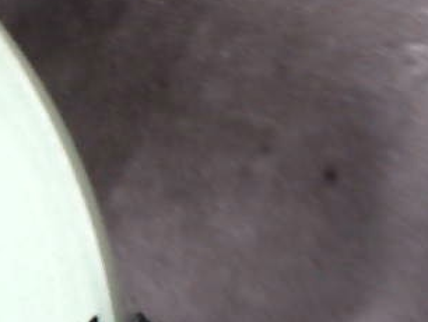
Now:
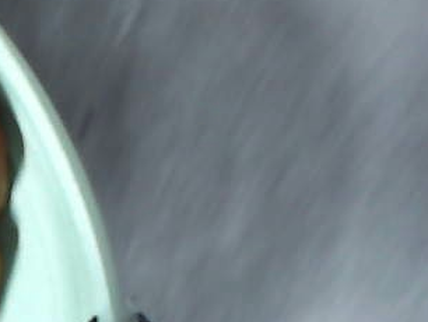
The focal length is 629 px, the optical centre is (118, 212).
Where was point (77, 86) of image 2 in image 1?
[320, 131]
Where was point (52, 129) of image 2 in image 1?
moved
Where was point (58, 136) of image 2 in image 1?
moved
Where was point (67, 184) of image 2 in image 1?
moved
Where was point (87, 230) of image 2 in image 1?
moved
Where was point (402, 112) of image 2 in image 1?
out of view
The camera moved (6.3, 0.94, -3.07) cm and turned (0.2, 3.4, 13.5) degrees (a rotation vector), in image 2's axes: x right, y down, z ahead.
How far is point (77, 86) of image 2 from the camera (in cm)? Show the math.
In image 1: (320, 131)
Lens distortion: small
Corrected for the turn = (320, 131) rotated by (-0.2, -3.4, -13.5) degrees = (256, 95)
Disparity in x = 256 - 77 = 179 px
Pixels from centre = 256 - 118 = 138 px
Depth = (focal length * move right - pixels from centre * move ahead) / disparity = (629 * 6.3 - 138 * (-3.07)) / 179 = (3962.7 - (-423.66)) / 179 = 4386.36 / 179 = 24.5 cm
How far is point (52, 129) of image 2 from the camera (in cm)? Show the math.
In image 1: it moved, so can't triangulate
Estimated depth: about 10.9 cm
